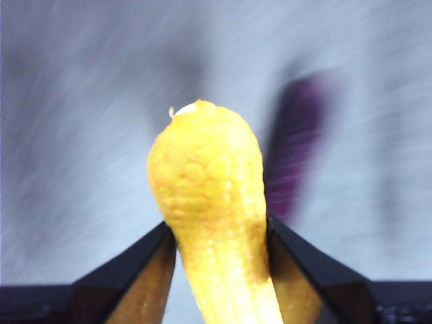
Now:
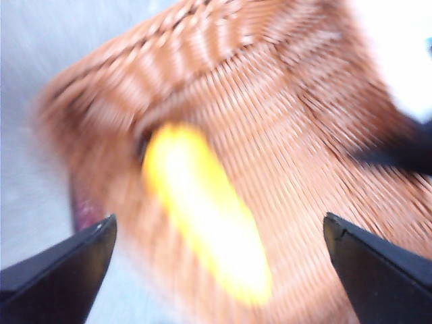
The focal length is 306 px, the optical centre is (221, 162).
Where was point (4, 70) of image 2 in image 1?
[230, 12]
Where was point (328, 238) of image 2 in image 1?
on the gripper
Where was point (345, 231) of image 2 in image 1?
on the gripper
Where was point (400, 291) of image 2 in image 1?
on the gripper
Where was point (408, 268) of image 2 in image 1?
on the gripper
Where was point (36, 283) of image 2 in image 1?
on the gripper
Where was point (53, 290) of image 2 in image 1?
on the gripper
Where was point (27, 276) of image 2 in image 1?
on the gripper
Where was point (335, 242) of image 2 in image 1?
on the gripper
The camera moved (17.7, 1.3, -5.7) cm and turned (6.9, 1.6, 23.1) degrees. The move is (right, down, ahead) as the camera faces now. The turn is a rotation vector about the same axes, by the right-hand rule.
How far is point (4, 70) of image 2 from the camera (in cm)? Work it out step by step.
Match in image 1: (230, 12)
Lens distortion: small
Corrected for the turn = (230, 12) rotated by (-6.9, -1.6, -23.1) degrees = (172, 64)
Disparity in x = 172 - 4 = 168 px
Pixels from centre = 172 - 221 = -49 px
Depth = (focal length · move right - pixels from centre · move ahead) / disparity = (306 · 17.7 - (-49) · (-5.7)) / 168 = (5416.2 - 279.3) / 168 = 5136.9 / 168 = 30.6 cm
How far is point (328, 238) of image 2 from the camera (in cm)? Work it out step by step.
Match in image 1: it moves with the camera, so can't triangulate
Depth ≈ 11.8 cm
